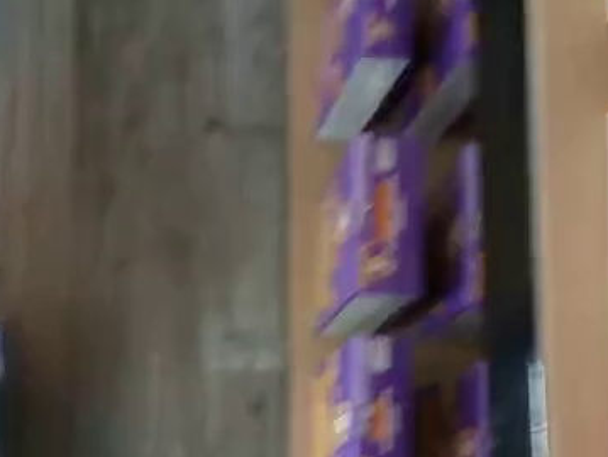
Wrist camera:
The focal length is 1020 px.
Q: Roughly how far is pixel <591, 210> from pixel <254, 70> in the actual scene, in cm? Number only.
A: 82.9
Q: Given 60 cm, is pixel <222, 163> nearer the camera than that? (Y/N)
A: N
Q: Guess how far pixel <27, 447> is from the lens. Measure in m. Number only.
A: 1.019
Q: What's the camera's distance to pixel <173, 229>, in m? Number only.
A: 1.105
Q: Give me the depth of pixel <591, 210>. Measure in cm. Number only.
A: 37.4
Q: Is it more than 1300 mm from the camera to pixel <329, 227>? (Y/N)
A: N
